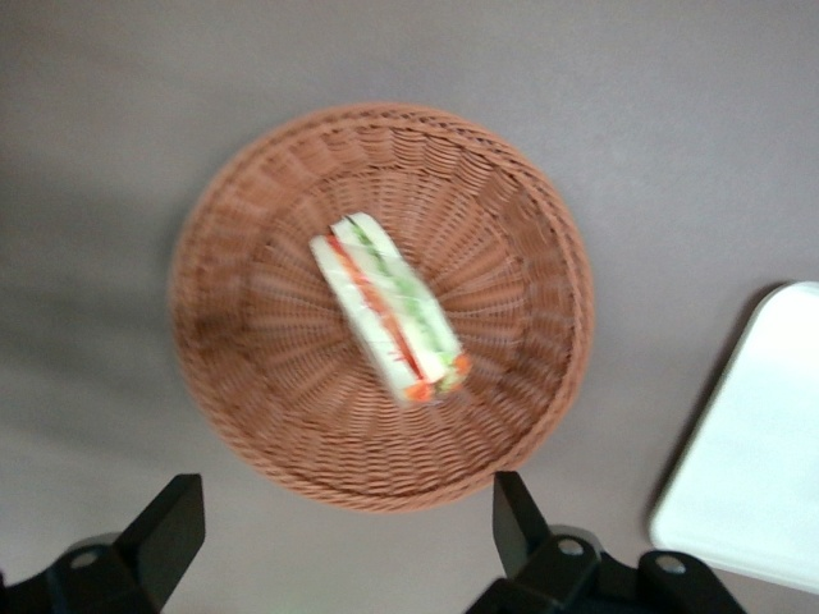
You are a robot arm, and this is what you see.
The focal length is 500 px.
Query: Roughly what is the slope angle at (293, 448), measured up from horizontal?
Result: 60 degrees
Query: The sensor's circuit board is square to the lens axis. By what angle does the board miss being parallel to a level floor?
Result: 15 degrees
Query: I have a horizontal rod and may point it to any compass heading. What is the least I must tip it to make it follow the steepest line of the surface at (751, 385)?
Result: 2 degrees
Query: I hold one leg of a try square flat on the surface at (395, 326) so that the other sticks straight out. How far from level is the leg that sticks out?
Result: 44 degrees
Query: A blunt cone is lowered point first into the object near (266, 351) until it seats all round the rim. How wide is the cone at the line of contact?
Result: 0.273 m
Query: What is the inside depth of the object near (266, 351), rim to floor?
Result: 0.044 m
